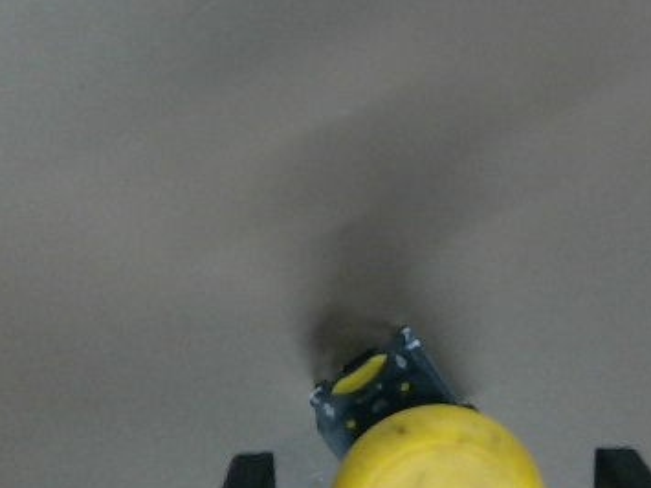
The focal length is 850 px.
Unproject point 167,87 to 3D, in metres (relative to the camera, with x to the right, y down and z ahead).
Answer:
(-0.040, -0.040, 0.215)

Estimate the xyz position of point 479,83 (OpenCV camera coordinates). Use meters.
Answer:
(0.040, -0.041, 0.216)

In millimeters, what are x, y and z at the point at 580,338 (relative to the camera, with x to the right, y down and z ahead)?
(67, 25, 222)

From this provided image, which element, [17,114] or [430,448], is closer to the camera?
[430,448]

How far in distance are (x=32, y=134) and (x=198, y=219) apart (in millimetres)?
46

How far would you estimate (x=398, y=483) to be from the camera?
14.9cm

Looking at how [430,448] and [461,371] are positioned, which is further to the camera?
[461,371]

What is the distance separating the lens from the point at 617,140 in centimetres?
21.8

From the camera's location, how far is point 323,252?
0.720 ft

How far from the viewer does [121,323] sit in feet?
0.722

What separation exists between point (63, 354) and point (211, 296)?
4.0 cm

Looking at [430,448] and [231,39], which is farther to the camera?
[231,39]

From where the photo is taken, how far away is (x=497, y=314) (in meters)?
0.221

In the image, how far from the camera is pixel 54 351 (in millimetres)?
220

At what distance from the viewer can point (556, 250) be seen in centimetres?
22.0

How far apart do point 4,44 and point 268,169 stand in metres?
0.072

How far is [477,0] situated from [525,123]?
3.4cm

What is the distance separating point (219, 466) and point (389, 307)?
60 mm

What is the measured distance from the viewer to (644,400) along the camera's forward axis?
22.3 cm

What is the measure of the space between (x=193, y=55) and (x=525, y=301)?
10.6 centimetres

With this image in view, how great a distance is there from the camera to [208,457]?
0.223 m
